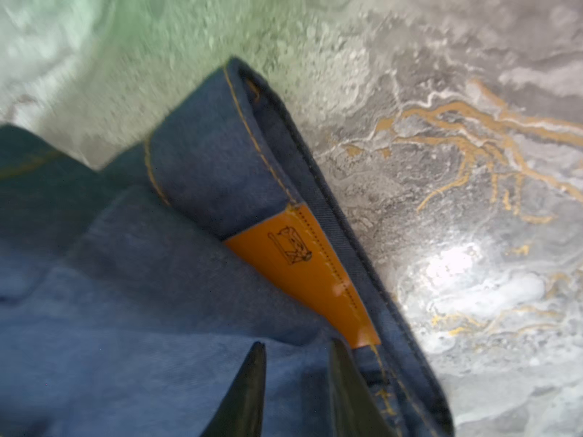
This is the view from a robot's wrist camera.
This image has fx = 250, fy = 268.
What's the as-the-crow-flies distance from the spot at pixel 40,105 to the spot at pixel 548,305 in meters?
roughly 0.278 m
Is the spot at pixel 537,400 more than 0.25 m from where the picture was taken? Return a boolean.
False
depth of the spot at pixel 40,105
(in meters)
Close to 0.153 m.
How much distance separates the camera from the spot at pixel 548,305 in meters?
It's about 0.093 m away.
How far back from the lens is the spot at pixel 532,114 in meters?
I'd say 0.082 m.
For this image, determine the depth of the spot at pixel 366,22. (in meters)
I'd estimate 0.092 m.
